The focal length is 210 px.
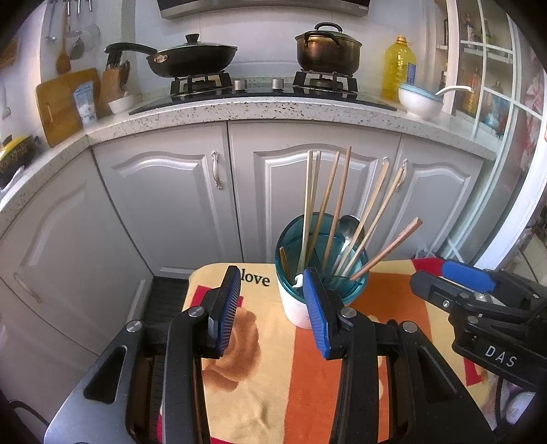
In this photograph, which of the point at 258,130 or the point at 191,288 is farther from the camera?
the point at 258,130

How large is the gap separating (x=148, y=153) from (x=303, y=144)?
40.7cm

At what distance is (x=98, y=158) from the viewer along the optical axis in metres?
0.465

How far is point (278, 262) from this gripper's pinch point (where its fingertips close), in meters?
0.117

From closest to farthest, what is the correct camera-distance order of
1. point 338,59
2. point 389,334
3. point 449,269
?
point 389,334, point 449,269, point 338,59

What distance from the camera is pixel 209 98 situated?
45.0 centimetres

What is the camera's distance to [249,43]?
0.692m

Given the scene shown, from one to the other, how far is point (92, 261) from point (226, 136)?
560mm

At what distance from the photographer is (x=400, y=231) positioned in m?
0.674

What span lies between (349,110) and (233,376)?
54.1cm

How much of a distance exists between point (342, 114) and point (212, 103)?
0.286m

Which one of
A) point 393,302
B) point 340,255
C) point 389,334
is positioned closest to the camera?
point 389,334

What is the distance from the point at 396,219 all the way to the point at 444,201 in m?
0.224

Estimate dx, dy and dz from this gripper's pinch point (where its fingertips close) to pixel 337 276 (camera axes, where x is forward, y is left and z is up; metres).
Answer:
(0.130, -0.088, -0.034)

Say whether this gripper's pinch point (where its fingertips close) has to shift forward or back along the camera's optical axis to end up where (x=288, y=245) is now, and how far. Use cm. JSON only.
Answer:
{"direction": "forward", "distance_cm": 15.0}

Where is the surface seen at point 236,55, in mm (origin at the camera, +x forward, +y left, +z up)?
(728, 155, 769)

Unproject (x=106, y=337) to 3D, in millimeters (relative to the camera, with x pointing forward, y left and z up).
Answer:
(475, 564, -391)

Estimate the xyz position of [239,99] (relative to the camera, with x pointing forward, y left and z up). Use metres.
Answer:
(0.413, 0.069, 0.278)

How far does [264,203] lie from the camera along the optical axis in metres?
0.596

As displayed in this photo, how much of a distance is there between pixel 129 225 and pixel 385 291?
2.674ft

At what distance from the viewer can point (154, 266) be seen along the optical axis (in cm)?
82.7

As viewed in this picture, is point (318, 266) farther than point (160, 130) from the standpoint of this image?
No

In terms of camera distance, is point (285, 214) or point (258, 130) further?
point (285, 214)

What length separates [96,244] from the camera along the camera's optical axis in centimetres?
50.3

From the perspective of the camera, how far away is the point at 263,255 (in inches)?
29.58

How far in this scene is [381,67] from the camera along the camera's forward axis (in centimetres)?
71.5

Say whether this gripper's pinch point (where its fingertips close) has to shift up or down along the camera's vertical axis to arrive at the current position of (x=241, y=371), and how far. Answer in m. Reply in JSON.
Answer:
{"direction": "down", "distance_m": 0.179}
